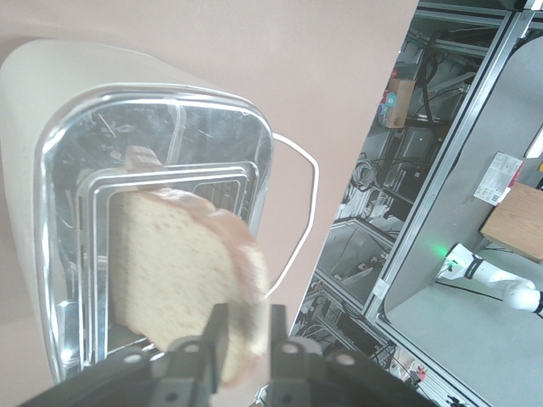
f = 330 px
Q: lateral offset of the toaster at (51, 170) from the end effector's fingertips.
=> Left: 9.5cm.
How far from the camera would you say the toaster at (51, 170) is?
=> 15.5cm.
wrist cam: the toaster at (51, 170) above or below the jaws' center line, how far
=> Up: 7.7cm.
